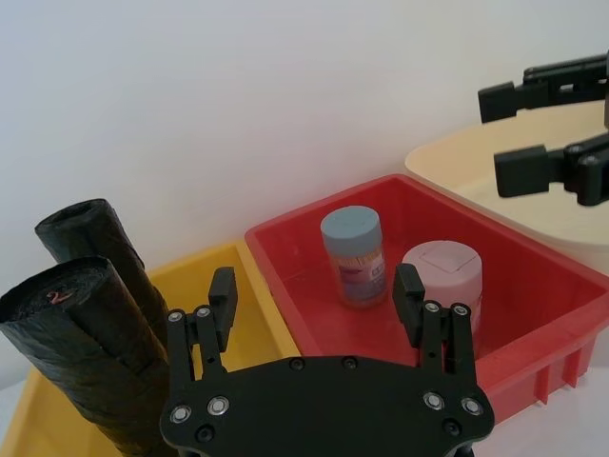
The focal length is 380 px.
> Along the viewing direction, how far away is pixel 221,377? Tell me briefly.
About 11.0 centimetres.
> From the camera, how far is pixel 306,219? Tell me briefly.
Its depth is about 37.3 centimetres.
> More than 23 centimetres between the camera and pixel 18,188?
Yes.
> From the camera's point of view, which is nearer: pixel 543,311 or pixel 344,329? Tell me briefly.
The nearer one is pixel 543,311.
